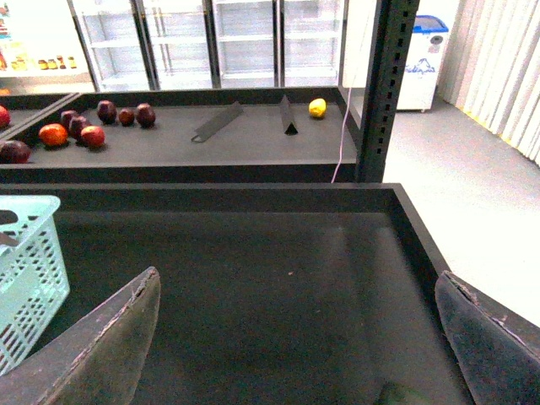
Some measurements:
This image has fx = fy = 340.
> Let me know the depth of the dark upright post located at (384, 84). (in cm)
67.2
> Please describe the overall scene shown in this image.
The image shows a dark display stand in a shop-like setting, with round, fruit-like items on its raised rear section and a pale, perforated basket at the left edge. Glass-fronted cabinets with shelves stand in the background beside a light floor. Two gripper fingers extend into the lower part of the view.
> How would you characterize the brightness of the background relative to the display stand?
The background is brightly lit, whereas the display stand appears considerably darker.
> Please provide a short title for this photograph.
Sparsely Stocked Dark Produce Display
